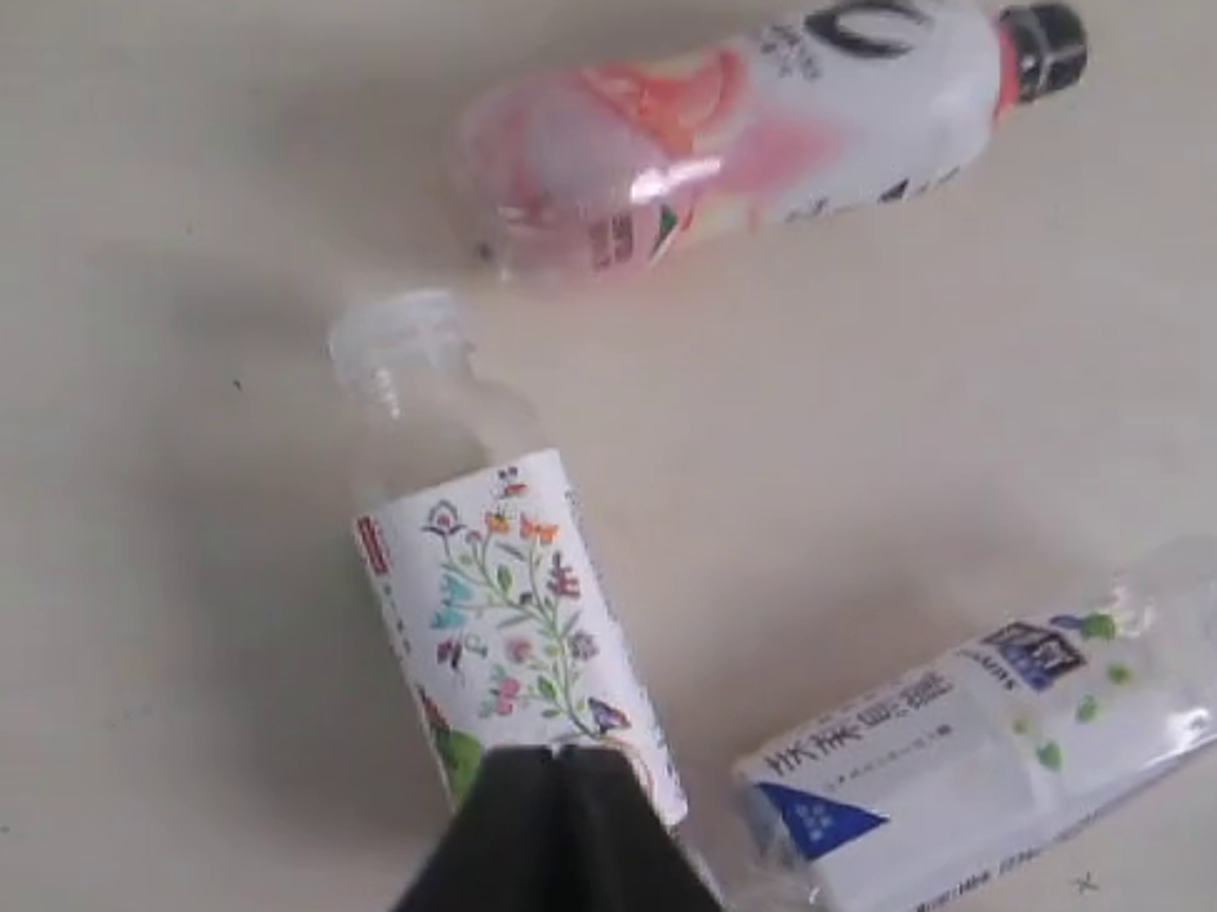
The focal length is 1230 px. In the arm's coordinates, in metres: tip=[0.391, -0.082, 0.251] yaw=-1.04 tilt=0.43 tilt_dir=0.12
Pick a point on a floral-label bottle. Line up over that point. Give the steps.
Floral-label bottle: at (496, 590)
Going straight down, the gripper lands at: (416, 653)
Gap right in the picture: about 0.020 m
Gap up in the picture: about 0.017 m
Picture right, in the arm's axes = (cos(yaw), sin(yaw)) = (cos(-1.04), sin(-1.04)) = (0.506, -0.862)
Picture up, in the arm's axes = (-sin(yaw), cos(yaw)) = (0.862, 0.506)
Move = gap right * picture right + gap up * picture up = 0.020 * (0.506, -0.862) + 0.017 * (0.862, 0.506) = (0.025, -0.009) m
Target = tip + move = (0.391, -0.082) + (0.025, -0.009) = (0.416, -0.091) m
Length of the move = sqrt(0.025^2 + (-0.009)^2) = 0.027 m
Already lined up (within 0.02 m)? 0.027 >= 0.02, so no
